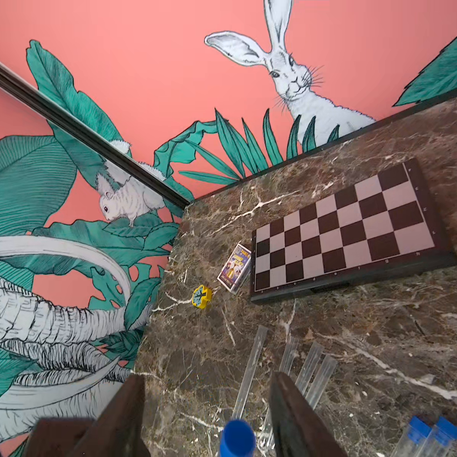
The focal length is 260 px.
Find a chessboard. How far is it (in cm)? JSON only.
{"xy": [368, 234], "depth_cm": 35.3}
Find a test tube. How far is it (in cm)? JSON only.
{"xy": [262, 332], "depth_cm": 44.1}
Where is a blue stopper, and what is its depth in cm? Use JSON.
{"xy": [234, 429], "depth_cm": 8.6}
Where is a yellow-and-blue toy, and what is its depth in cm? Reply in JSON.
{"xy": [203, 294], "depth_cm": 59.5}
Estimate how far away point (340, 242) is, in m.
0.379
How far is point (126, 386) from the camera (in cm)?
8.1
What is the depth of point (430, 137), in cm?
37.3
